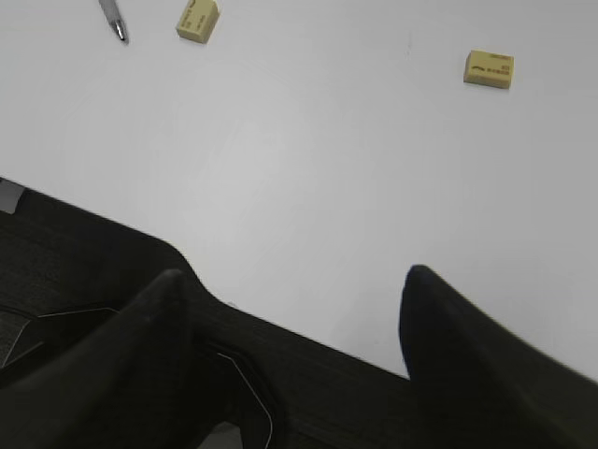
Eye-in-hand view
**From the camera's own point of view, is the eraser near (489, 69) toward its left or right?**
right

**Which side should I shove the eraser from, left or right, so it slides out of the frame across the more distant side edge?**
right

